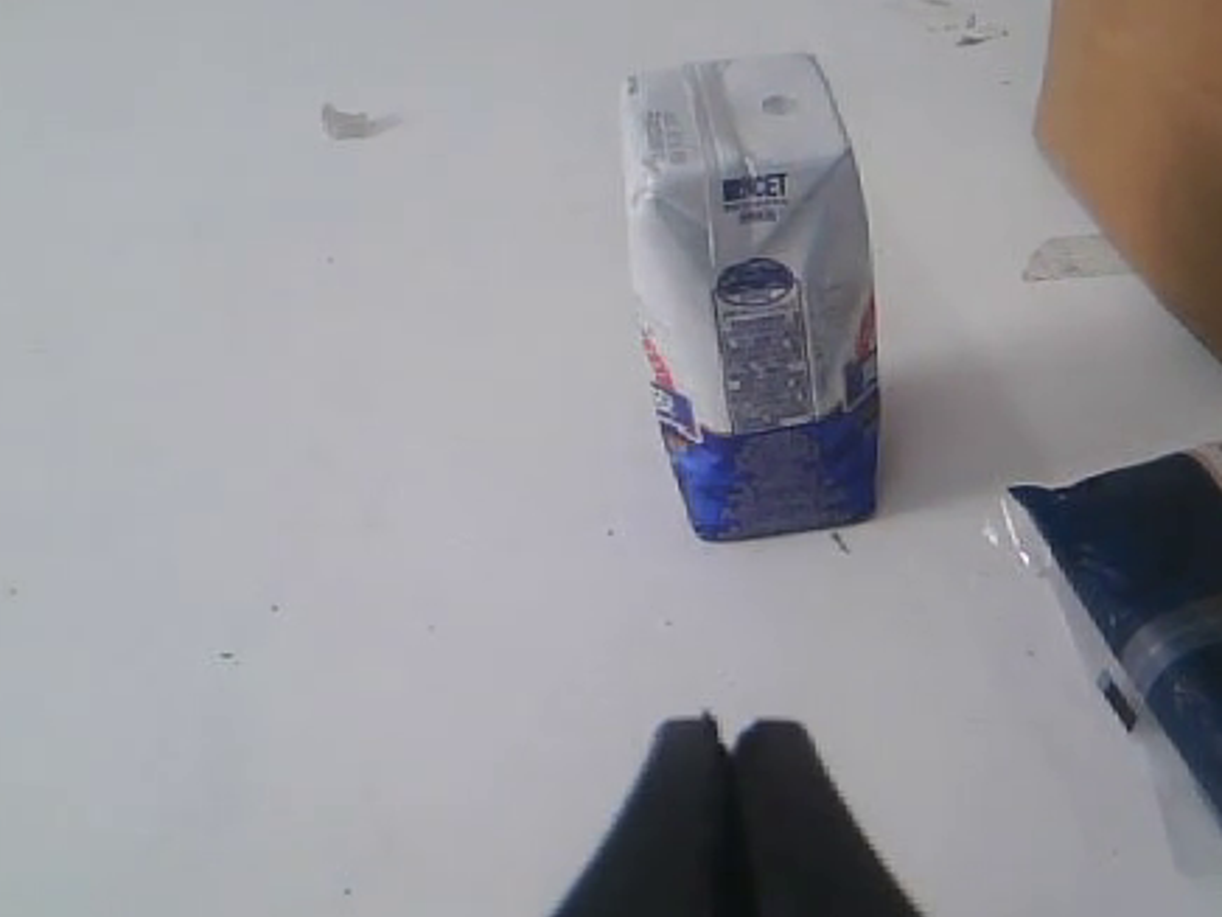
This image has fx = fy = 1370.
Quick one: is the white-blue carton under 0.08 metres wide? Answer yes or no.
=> Yes
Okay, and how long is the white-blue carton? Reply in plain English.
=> Best guess, 0.108 metres.
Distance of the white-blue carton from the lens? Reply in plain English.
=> 0.282 metres or so.
